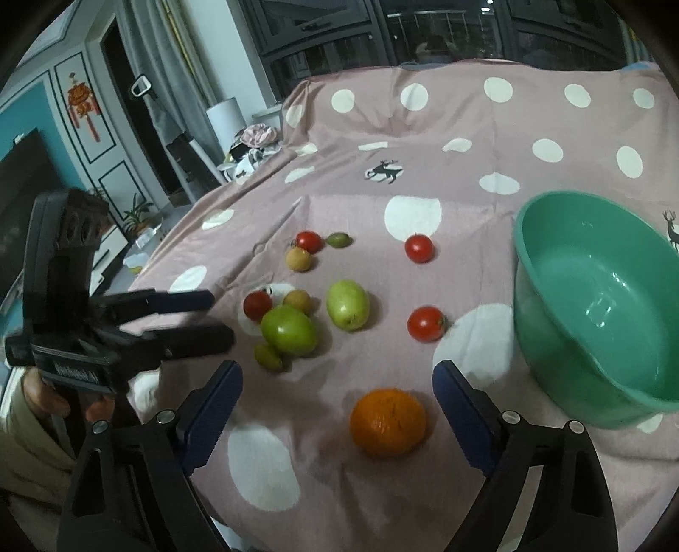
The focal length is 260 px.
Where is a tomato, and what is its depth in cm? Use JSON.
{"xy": [427, 325], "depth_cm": 18.0}
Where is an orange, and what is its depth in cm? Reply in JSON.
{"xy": [387, 422], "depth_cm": 12.2}
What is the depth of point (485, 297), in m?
0.18
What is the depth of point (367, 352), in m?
0.20
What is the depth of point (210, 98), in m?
1.04
